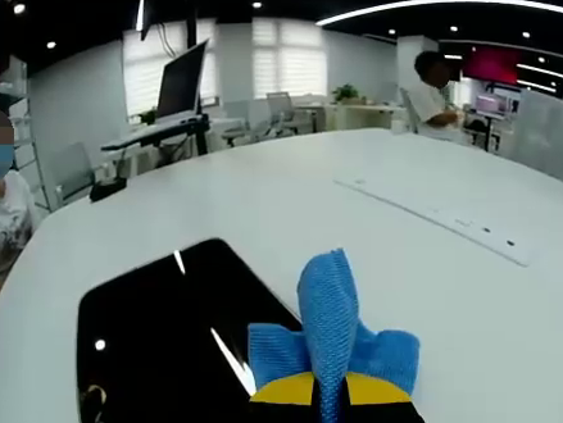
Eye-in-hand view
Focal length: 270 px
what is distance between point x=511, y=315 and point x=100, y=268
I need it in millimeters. Roughly 388 mm
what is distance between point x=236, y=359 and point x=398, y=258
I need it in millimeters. Roughly 155 mm
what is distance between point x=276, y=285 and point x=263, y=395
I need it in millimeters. Roughly 122 mm
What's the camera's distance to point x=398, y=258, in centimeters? Roughly 21.2 cm
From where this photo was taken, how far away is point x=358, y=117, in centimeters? Roughly 358.5 cm
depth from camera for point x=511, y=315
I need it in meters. Roughly 0.129 m
